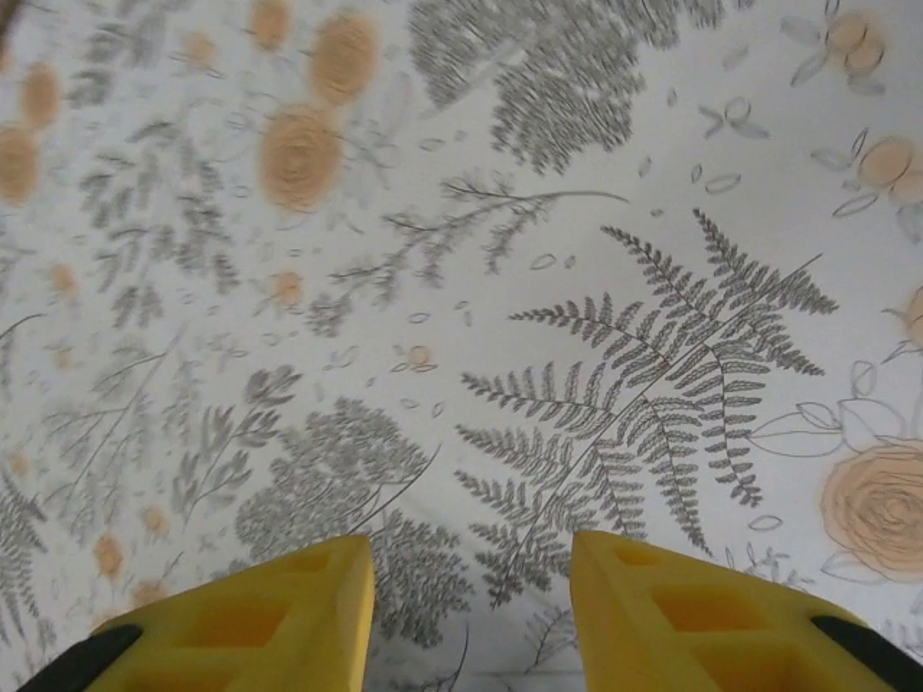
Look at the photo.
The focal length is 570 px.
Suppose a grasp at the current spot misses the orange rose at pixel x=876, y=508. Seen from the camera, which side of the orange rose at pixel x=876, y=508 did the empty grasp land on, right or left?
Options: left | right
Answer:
left
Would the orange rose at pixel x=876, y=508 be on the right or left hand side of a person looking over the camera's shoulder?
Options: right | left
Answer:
right
